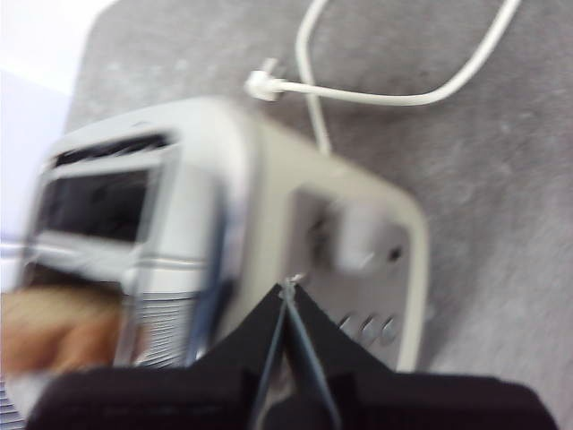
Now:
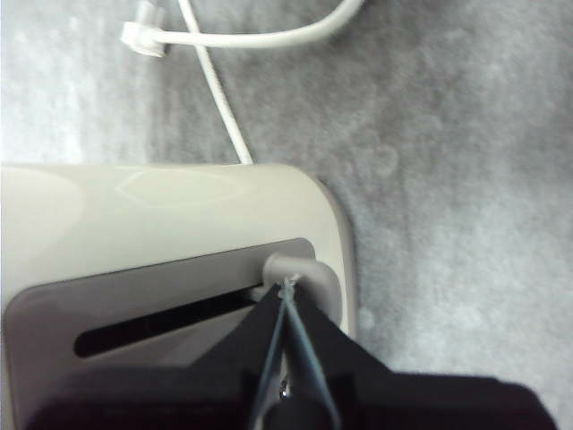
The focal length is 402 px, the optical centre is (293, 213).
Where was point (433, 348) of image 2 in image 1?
[483, 334]
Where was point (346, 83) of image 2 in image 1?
[437, 137]
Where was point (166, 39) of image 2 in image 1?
[287, 87]
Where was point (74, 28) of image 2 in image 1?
[183, 68]
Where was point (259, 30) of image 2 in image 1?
[368, 92]
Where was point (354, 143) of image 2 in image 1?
[437, 178]
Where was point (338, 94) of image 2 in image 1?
[429, 143]
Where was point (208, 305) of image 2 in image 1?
moved
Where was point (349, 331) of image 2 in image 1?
[420, 310]
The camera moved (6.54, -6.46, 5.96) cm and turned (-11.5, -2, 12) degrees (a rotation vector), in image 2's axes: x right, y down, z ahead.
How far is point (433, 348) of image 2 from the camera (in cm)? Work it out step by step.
In image 1: (483, 334)
Lens distortion: small
With the camera's turn undone = (483, 334) rotated by (11.5, 2, -12) degrees = (507, 209)
Shift in y = 209 - 348 = -139 px
Pixels from centre = 209 - 213 = -4 px
Depth = (focal length * move down - pixels from centre * move ahead) / shift = (402 * (-6.46) - (-4) * 5.96) / (-139) = (-2596.92 - (-23.84)) / (-139) = -2573.08 / (-139) = 18.5 cm
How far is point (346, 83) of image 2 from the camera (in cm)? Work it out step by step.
In image 1: (437, 137)
Lens distortion: small
With the camera's turn undone = (437, 137) rotated by (11.5, 2, -12) degrees = (434, 15)
Shift in x = 434 - 346 = 88 px
Pixels from centre = 434 - 293 = 141 px
Depth = (focal length * move right - pixels from centre * move ahead) / shift = (402 * 6.54 - 141 * 5.96) / 88 = (2629.08 - 840.36) / 88 = 1788.72 / 88 = 20.3 cm
